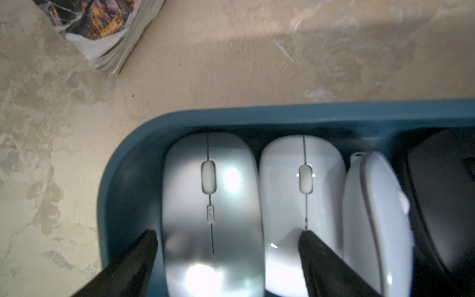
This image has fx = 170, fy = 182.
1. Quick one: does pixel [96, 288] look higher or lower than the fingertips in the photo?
lower
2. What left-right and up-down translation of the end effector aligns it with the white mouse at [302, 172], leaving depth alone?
4.1 cm right, then 3.2 cm up
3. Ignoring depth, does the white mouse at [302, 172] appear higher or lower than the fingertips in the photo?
higher
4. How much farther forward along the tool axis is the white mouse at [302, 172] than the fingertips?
1.4 cm
